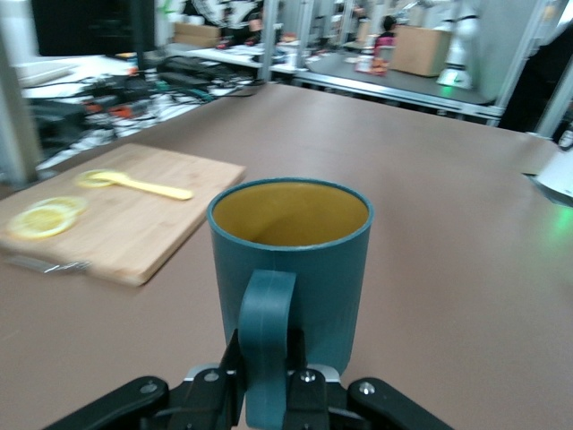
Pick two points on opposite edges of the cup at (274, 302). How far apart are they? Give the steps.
Real size ≈ 6.5 cm
Opposite edges: (222, 311), (360, 290)
Size in pixels = sqrt((360 - 222)^2 + (311 - 290)^2) = 140 px
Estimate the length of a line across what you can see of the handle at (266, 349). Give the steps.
Real size ≈ 1.7 cm
Opposite edges: (241, 348), (287, 351)
Size in pixels = sqrt((287 - 241)^2 + (351 - 348)^2) = 46 px
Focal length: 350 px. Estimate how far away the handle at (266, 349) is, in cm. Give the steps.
Depth = focal length * real size / size in pixels = 350 * 1.7 / 46 = 12.9 cm
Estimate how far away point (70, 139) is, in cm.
65.2
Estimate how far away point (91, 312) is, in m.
0.329
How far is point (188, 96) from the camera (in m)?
1.097
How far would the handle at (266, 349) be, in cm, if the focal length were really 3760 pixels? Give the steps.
Depth = focal length * real size / size in pixels = 3760 * 1.7 / 46 = 139.0 cm
